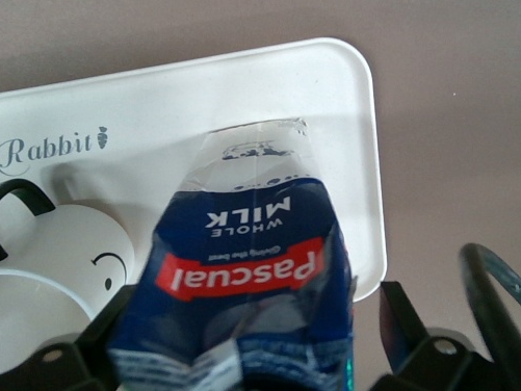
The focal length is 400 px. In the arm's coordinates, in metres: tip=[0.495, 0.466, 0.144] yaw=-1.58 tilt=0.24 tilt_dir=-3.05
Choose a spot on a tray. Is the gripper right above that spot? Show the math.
Tray: at (109, 141)
Going straight down, the gripper lands at: (266, 157)
Offset right in the image: about -0.112 m
Offset up in the image: about 0.016 m
Image right, in the arm's axes = (cos(yaw), sin(yaw)) = (cos(-1.58), sin(-1.58)) = (-0.009, -1.000)
Image up, in the arm's axes = (-sin(yaw), cos(yaw)) = (1.000, -0.009)
Move = offset right * image right + offset up * image up = -0.112 * (-0.009, -1.000) + 0.016 * (1.000, -0.009) = (0.017, 0.112) m
Target = tip + move = (0.495, 0.466) + (0.017, 0.112) = (0.512, 0.578) m
Distance to move = sqrt(0.017^2 + 0.112^2) = 0.113 m
Lined up (within 0.02 m)? 0.113 >= 0.02, so no
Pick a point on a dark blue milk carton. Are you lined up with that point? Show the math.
Dark blue milk carton: at (240, 303)
Going straight down, the gripper lands at: (266, 157)
Offset right in the image: about -0.004 m
Offset up in the image: about 0.031 m, after correcting for the viewing angle (in raw pixels, the point is below the landing spot)
Image right, in the arm's axes = (cos(yaw), sin(yaw)) = (cos(-1.58), sin(-1.58)) = (-0.009, -1.000)
Image up, in the arm's axes = (-sin(yaw), cos(yaw)) = (1.000, -0.009)
Move = offset right * image right + offset up * image up = -0.004 * (-0.009, -1.000) + 0.031 * (1.000, -0.009) = (0.031, 0.004) m
Target = tip + move = (0.495, 0.466) + (0.031, 0.004) = (0.526, 0.470) m
Distance to move = sqrt(0.031^2 + 0.004^2) = 0.031 m
Lined up (within 0.02 m)? 0.031 >= 0.02, so no
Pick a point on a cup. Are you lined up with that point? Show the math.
Cup: at (32, 294)
Going straight down, the gripper lands at: (266, 157)
Offset right in the image: about -0.177 m
Offset up in the image: about -0.096 m
Image right, in the arm's axes = (cos(yaw), sin(yaw)) = (cos(-1.58), sin(-1.58)) = (-0.009, -1.000)
Image up, in the arm's axes = (-sin(yaw), cos(yaw)) = (1.000, -0.009)
Move = offset right * image right + offset up * image up = -0.177 * (-0.009, -1.000) + (-0.096) * (1.000, -0.009) = (-0.094, 0.178) m
Target = tip + move = (0.495, 0.466) + (-0.094, 0.178) = (0.401, 0.644) m
Distance to move = sqrt((-0.094)^2 + 0.178^2) = 0.201 m
Lined up (within 0.02 m)? 0.201 >= 0.02, so no
